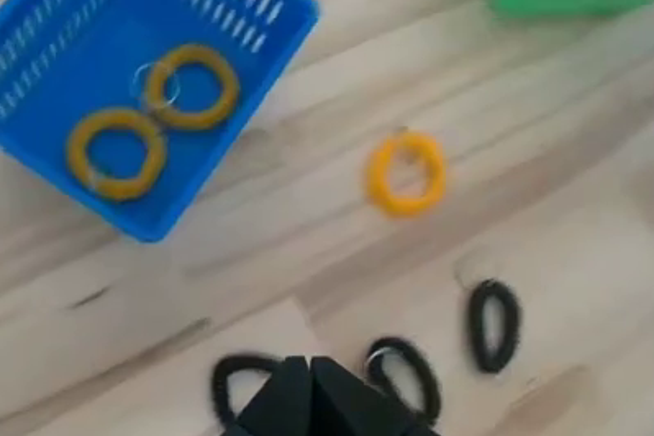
Suppose a robot drags the blue basket near <53, 59> a little to the left. Relative to the image, is that toward the centre or away from the centre? Away from the centre
Suppose a half-photo thumbnail must include the black keychain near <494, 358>. Which half, right or left, should it show? Right
